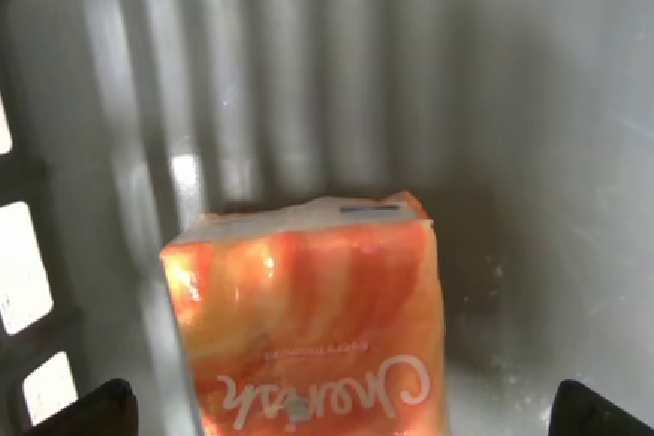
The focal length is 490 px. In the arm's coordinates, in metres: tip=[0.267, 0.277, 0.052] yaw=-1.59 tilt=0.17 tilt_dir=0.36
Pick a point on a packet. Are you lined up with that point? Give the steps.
Packet: at (306, 285)
Where the gripper would land: (330, 408)
Gap right in the image ≈ -0.005 m
Gap up in the image ≈ 0.027 m
Image right, in the arm's axes = (cos(yaw), sin(yaw)) = (cos(-1.59), sin(-1.59)) = (-0.019, -1.000)
Image up, in the arm's axes = (-sin(yaw), cos(yaw)) = (1.000, -0.019)
Move = gap right × image right + gap up × image up = -0.005 × (-0.019, -1.000) + 0.027 × (1.000, -0.019) = (0.027, 0.004) m
New position = tip + move = (0.267, 0.277) + (0.027, 0.004) = (0.294, 0.281) m
Length of the move = √(0.027² + 0.004²) = 0.027 m
Lined up (within 0.02 m)? 0.027 ≥ 0.02, so no
